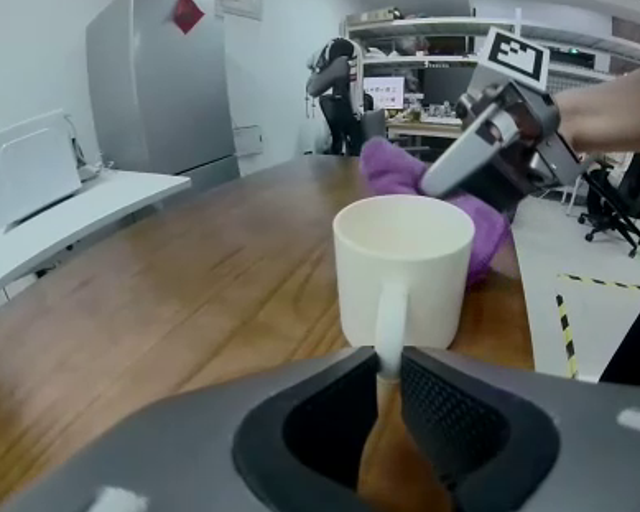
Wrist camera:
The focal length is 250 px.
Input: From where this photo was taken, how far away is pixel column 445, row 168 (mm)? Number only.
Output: 174
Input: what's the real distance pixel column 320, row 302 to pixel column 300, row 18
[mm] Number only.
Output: 2592
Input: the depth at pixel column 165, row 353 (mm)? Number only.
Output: 191
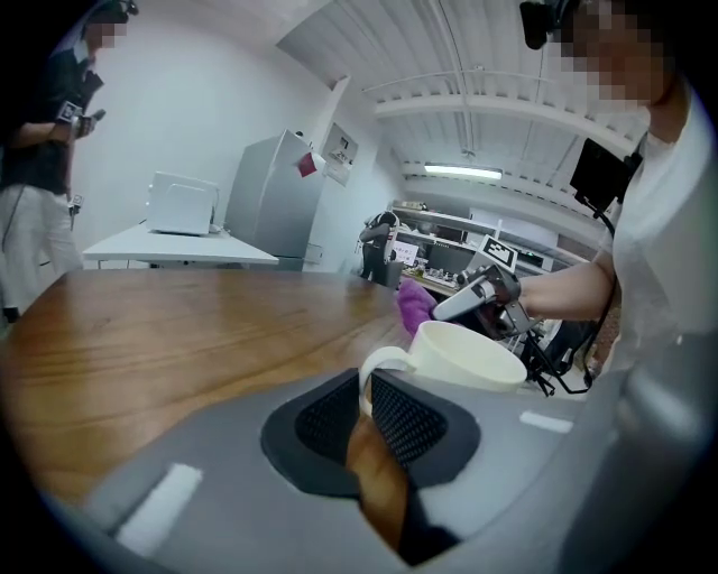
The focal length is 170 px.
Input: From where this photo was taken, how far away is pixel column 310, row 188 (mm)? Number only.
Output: 1180
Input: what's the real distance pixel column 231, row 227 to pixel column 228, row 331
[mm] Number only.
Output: 1319
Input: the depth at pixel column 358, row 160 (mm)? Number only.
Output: 1888
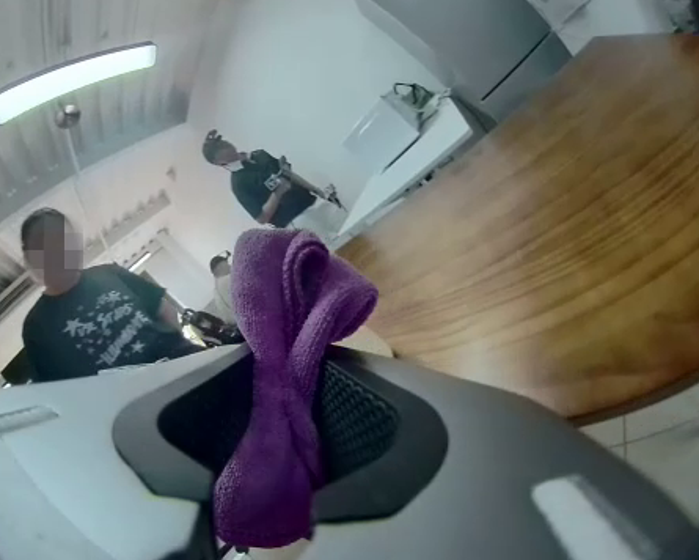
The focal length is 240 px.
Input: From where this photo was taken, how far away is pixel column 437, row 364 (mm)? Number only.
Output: 259
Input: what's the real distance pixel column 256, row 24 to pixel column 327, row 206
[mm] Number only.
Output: 1633
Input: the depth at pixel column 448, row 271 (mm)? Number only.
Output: 345
